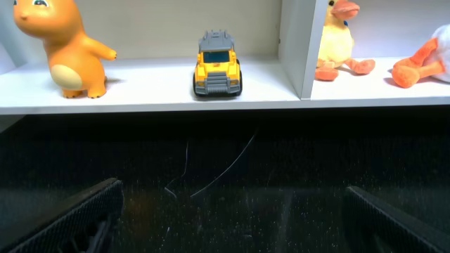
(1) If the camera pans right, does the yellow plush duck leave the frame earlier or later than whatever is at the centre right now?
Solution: later
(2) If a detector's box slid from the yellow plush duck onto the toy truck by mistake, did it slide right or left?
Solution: left
